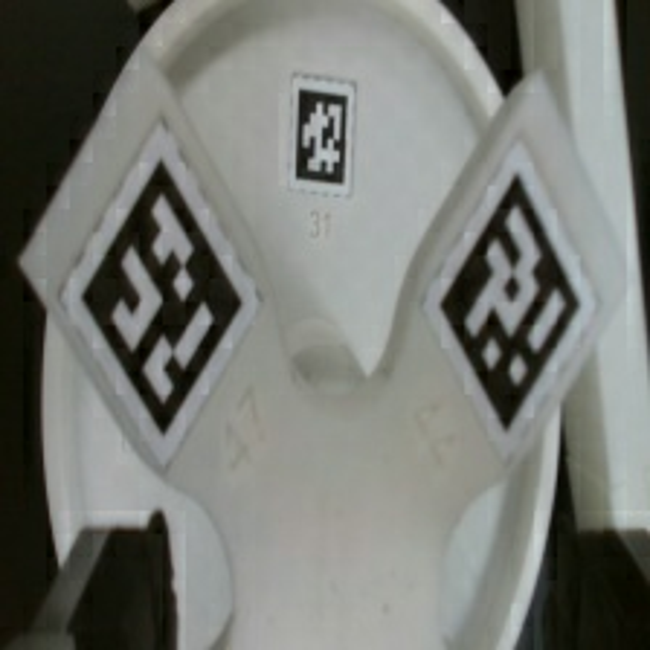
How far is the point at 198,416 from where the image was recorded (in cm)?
8.4

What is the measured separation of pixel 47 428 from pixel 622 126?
0.735 ft

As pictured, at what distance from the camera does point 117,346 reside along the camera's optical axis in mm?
82

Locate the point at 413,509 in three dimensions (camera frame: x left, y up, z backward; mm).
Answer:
(-16, -21, -89)

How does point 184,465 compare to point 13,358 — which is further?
point 13,358

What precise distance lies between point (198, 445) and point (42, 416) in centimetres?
14.0

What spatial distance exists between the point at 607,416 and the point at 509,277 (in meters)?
0.122

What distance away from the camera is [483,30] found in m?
0.194

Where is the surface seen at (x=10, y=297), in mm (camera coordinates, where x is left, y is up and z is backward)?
(128, 5, -184)

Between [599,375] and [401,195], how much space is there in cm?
8.6

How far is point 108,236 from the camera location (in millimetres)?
81

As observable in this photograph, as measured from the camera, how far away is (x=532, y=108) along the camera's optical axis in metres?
0.086

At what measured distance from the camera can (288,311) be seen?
191mm

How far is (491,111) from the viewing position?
18.4cm

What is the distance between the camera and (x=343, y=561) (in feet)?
0.289

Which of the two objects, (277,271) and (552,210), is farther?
(277,271)

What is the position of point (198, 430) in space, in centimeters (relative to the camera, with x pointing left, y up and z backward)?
(2.4, -1.1, -8.4)

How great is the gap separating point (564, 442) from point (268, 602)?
0.550ft

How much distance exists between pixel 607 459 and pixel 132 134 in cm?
18.3

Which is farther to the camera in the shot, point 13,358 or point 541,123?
point 13,358

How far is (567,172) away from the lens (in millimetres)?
87
